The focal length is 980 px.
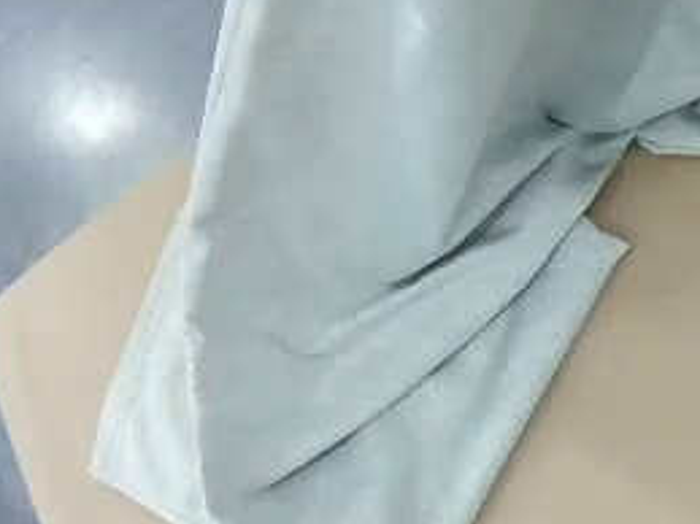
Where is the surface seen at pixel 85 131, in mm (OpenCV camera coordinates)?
(-532, -257, 1896)

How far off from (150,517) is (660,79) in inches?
14.78

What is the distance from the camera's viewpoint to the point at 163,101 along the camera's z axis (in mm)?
1826

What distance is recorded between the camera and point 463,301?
50.2 centimetres

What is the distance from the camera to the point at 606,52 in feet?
1.409

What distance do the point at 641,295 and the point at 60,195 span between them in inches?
62.53

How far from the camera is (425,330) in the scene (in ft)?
1.651

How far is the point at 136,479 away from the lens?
0.568 meters

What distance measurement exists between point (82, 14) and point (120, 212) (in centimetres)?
151.9

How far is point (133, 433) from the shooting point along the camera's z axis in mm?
578

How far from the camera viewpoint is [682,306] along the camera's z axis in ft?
1.499

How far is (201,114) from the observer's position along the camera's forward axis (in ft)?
5.832

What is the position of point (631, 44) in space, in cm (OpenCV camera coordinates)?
(12.6, -10.0, 42.4)

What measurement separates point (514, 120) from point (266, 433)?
0.667 ft

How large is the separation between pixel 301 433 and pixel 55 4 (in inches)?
70.20

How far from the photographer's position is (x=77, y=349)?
0.614 meters

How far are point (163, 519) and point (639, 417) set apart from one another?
280mm

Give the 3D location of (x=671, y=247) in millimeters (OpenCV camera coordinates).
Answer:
(159, -7, 467)
